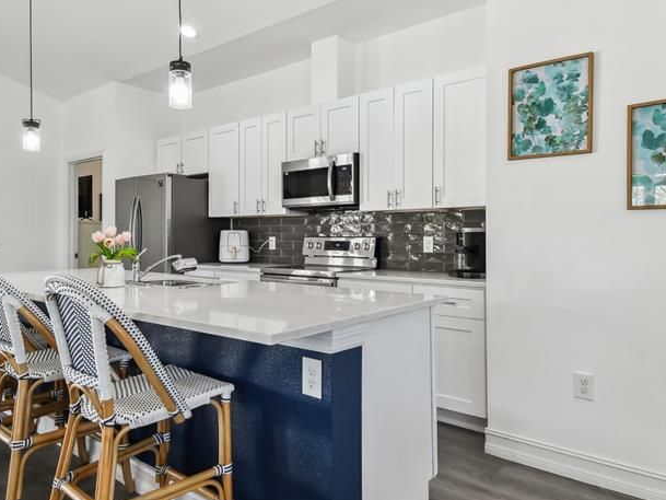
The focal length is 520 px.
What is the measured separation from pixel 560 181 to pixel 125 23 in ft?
11.8

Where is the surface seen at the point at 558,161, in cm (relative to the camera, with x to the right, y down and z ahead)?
(109, -44, 263)

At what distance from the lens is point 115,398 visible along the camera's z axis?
168 cm

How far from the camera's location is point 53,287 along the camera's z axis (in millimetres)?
1577

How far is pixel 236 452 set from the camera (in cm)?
200

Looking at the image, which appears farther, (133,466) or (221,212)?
(221,212)

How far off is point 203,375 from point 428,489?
1089 millimetres

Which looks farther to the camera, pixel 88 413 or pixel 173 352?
pixel 173 352

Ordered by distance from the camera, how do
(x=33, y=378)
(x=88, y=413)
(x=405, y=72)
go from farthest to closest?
(x=405, y=72) → (x=33, y=378) → (x=88, y=413)

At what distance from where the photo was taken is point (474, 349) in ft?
10.1

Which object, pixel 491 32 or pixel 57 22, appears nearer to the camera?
pixel 491 32

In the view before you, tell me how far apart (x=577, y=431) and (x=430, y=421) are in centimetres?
85

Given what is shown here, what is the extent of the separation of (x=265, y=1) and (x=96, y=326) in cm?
292

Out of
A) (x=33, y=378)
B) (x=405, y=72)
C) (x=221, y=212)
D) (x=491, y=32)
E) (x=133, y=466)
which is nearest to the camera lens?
(x=33, y=378)

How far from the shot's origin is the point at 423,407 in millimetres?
2202

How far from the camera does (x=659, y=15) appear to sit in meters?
2.35

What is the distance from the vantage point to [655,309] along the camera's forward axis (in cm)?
241

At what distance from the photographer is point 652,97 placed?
2.37 meters

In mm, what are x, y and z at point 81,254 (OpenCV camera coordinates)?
(-2892, 47, 5835)

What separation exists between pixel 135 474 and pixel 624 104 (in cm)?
279

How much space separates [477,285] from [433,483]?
108 cm

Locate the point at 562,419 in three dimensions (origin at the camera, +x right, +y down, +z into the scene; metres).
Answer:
(1.10, 0.81, 2.66)

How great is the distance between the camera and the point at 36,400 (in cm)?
260
